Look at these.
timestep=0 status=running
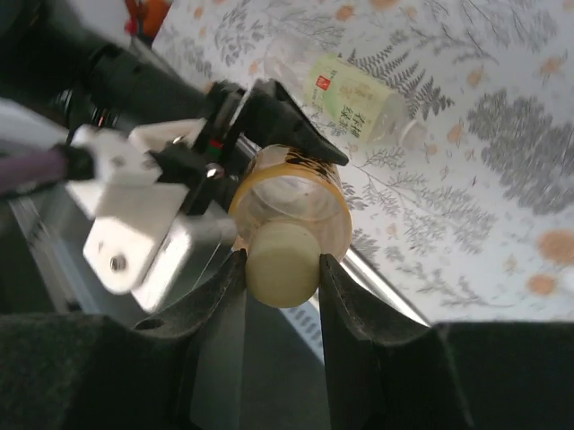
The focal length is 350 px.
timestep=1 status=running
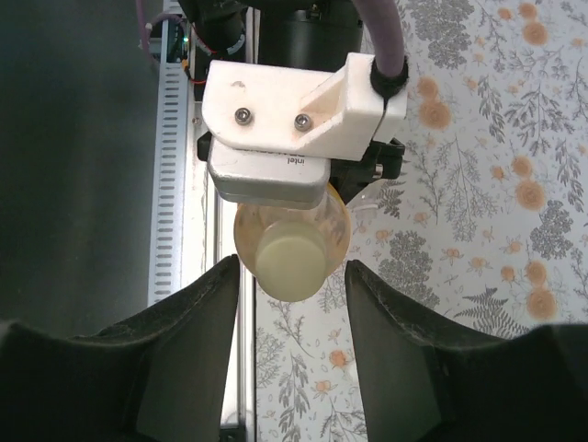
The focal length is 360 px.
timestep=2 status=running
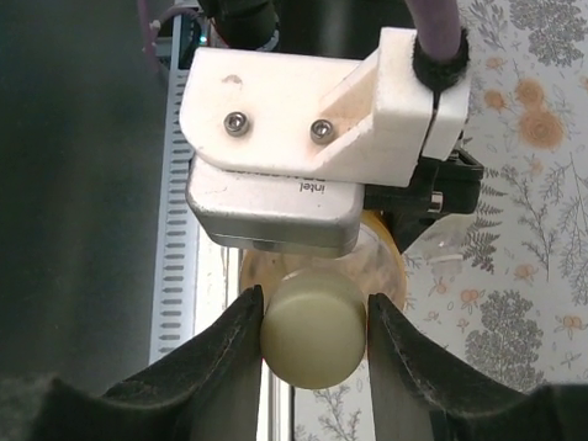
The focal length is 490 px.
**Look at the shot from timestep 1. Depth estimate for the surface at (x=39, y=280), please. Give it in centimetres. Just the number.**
44.0

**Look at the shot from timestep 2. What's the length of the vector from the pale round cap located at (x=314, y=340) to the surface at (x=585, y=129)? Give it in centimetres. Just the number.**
47.8

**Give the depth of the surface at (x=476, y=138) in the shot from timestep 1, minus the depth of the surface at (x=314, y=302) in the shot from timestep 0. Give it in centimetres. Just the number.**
6.7

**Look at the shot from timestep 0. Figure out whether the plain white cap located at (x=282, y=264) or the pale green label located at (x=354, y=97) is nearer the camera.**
plain white cap

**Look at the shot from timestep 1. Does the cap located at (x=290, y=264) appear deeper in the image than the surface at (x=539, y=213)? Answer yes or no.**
No

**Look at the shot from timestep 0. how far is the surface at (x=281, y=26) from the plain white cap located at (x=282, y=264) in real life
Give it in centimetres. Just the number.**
45.6

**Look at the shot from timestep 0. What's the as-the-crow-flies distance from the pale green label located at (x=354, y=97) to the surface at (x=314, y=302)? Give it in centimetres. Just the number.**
24.8

